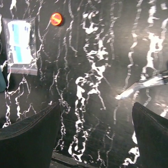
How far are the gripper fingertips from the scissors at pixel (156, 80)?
Something like 18.7 cm.

